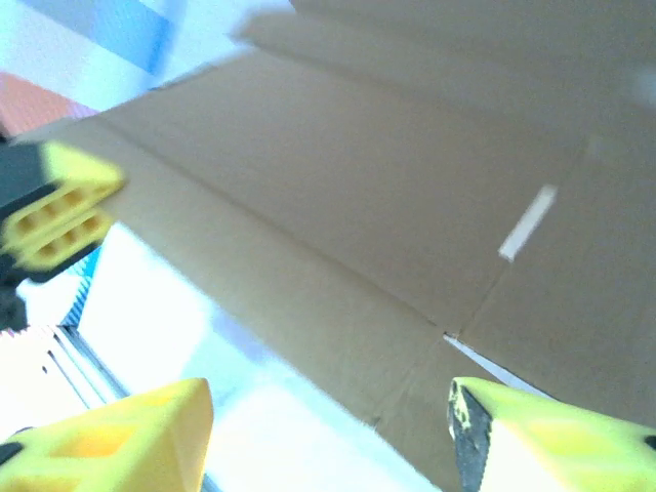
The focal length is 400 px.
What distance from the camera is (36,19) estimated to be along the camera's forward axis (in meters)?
0.516

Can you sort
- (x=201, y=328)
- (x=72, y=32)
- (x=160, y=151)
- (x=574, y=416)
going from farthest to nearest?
(x=72, y=32), (x=201, y=328), (x=160, y=151), (x=574, y=416)

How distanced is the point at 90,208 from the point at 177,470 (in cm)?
17.7

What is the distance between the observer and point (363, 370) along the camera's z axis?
5.85 inches

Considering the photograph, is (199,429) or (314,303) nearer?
(199,429)

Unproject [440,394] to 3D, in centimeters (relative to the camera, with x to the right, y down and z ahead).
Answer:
(4.2, 5.2, 14.2)

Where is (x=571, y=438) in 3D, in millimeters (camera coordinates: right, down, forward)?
(44, 34, 70)

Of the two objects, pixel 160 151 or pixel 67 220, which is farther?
pixel 160 151

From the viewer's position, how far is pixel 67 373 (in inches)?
24.21

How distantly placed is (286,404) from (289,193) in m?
0.226

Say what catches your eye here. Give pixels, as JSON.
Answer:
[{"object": "paper box", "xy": [390, 195]}]

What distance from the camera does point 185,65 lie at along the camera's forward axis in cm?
54.5

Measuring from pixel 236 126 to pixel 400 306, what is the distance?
16.2cm

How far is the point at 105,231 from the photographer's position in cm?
22.5

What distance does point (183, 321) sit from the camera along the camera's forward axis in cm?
46.6

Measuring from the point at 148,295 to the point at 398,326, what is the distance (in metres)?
0.438

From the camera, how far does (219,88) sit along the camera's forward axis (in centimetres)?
28.9

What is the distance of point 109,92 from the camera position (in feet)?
1.984
